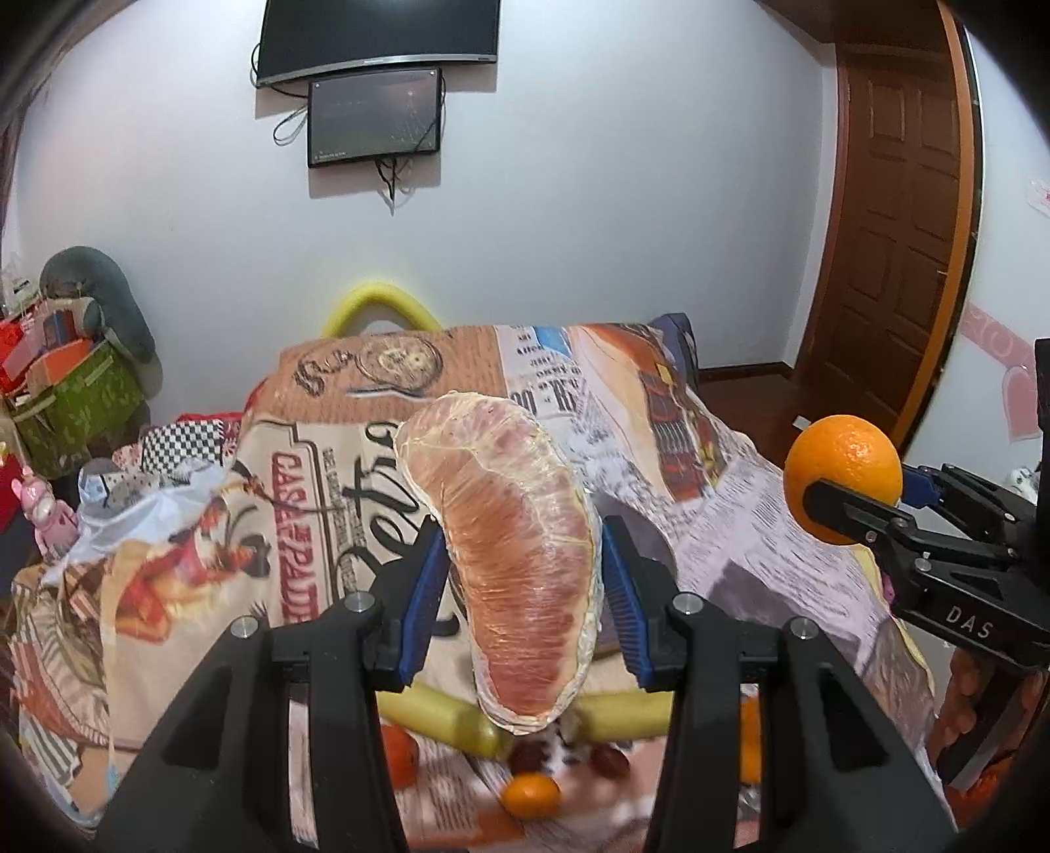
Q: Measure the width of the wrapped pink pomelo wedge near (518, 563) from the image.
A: 4.5 cm
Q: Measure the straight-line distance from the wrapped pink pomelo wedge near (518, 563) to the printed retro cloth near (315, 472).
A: 36.9 cm
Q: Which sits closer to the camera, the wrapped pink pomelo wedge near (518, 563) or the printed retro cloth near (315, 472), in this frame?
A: The wrapped pink pomelo wedge
